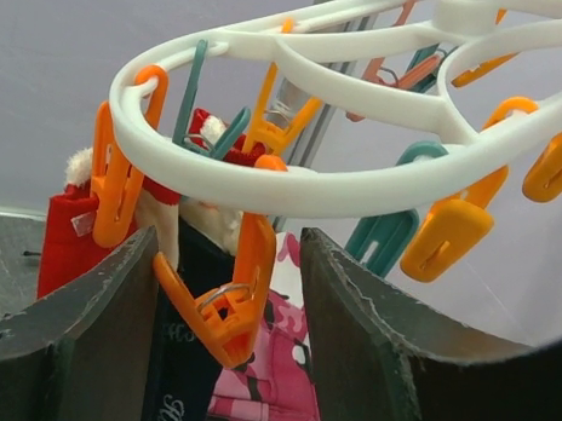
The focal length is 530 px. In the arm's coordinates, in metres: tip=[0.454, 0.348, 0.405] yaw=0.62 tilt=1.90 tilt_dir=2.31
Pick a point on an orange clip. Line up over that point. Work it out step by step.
Orange clip: at (221, 333)
Going straight down, the gripper lands: below the picture
Gap right in the picture ~ 0.008 m
Gap up in the picture ~ -0.007 m (measured parallel to the ground, though from here the point appears above the landing spot)
Picture right, in the arm's axes = (cos(yaw), sin(yaw)) = (cos(0.62), sin(0.62)) = (0.814, 0.581)
Picture up, in the arm's axes = (-sin(yaw), cos(yaw)) = (-0.581, 0.814)
Move = gap right * picture right + gap up * picture up = 0.008 * (0.814, 0.581) + (-0.007) * (-0.581, 0.814) = (0.011, -0.001) m
Goal = tip + move = (0.454, 0.348) + (0.011, -0.001) = (0.465, 0.347) m
Length of the move = sqrt(0.011**2 + (-0.001)**2) = 0.011 m
Lined up already (within 0.02 m)? 0.011 < 0.02, so yes
